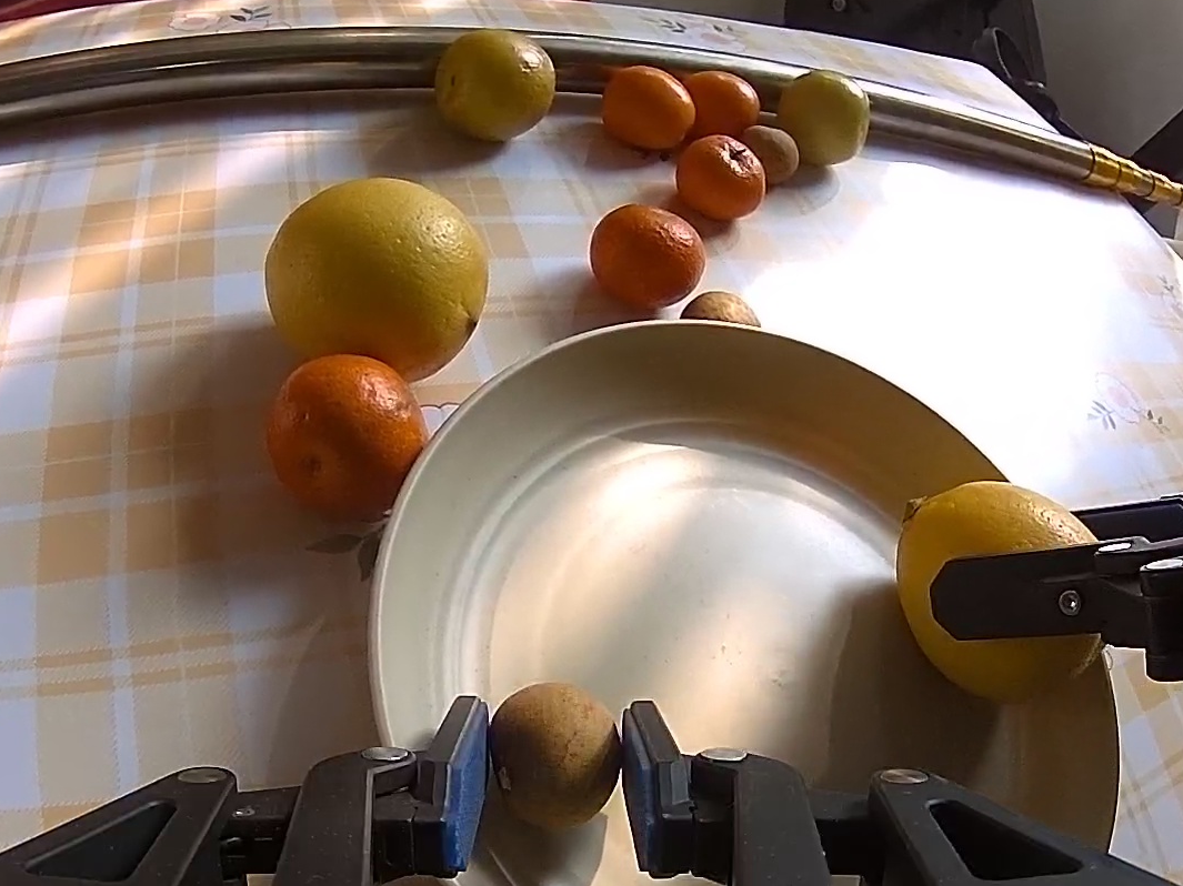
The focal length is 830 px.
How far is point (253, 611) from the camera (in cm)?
18.6
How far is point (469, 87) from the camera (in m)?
0.283
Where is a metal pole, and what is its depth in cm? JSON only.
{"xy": [11, 77], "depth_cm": 24.8}
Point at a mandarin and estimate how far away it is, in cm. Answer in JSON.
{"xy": [344, 434], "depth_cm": 18.0}
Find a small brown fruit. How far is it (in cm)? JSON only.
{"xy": [719, 312], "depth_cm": 24.9}
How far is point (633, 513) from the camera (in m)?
0.220
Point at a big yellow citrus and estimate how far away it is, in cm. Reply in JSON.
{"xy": [378, 277], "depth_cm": 19.1}
